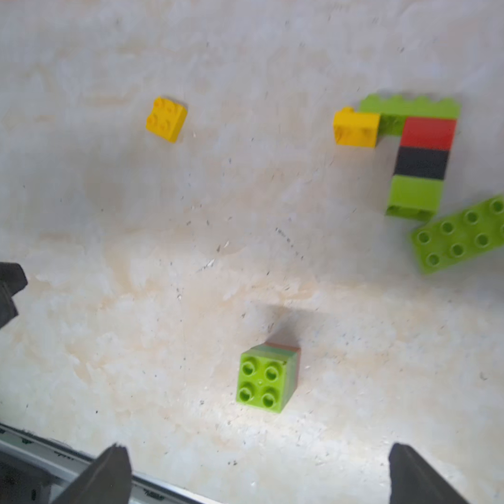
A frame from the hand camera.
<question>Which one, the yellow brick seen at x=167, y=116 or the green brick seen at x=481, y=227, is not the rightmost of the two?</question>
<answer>the yellow brick</answer>
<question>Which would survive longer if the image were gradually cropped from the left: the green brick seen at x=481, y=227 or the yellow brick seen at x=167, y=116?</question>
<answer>the green brick</answer>
